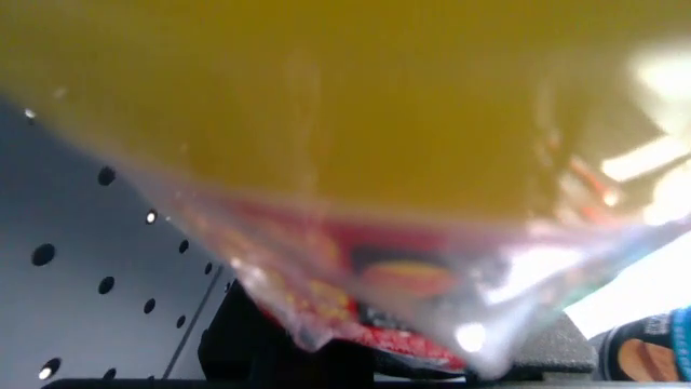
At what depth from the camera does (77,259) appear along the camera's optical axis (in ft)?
0.35

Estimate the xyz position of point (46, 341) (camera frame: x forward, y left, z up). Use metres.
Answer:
(0.101, 0.083, -0.040)

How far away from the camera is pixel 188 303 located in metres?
0.16

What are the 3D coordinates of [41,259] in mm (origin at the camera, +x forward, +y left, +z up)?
(96, 81, -16)

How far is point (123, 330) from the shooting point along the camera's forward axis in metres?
0.13

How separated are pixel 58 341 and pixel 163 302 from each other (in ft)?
0.13

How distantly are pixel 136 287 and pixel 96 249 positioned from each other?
2.4 cm

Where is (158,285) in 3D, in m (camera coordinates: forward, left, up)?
(0.139, 0.072, -0.034)

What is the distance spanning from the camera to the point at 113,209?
11.5 centimetres

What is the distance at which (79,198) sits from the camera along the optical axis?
0.341ft

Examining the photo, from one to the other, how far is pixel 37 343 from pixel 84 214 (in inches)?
1.42

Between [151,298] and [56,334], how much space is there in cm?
3.5

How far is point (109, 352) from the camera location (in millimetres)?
122

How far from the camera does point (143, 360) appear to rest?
137 millimetres

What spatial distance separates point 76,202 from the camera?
10.3 centimetres

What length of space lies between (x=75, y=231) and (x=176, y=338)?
0.231 feet

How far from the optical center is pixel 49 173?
9.5 cm
